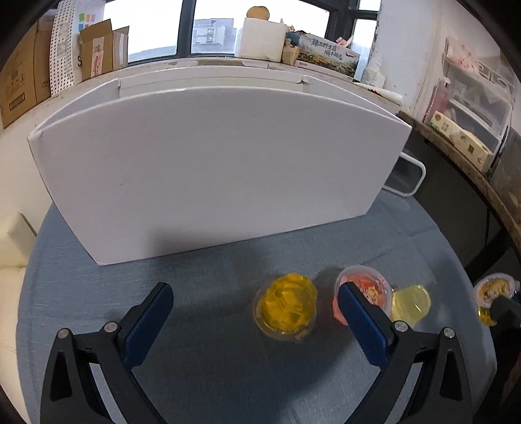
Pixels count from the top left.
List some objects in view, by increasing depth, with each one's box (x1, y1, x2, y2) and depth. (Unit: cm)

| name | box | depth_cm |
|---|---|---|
| white foam box | [28, 67, 411, 265] | 8.6 |
| small plastic cup | [253, 273, 317, 342] | 10.9 |
| small plastic cup | [392, 284, 431, 328] | 11.5 |
| small plastic cup | [332, 265, 393, 326] | 11.7 |

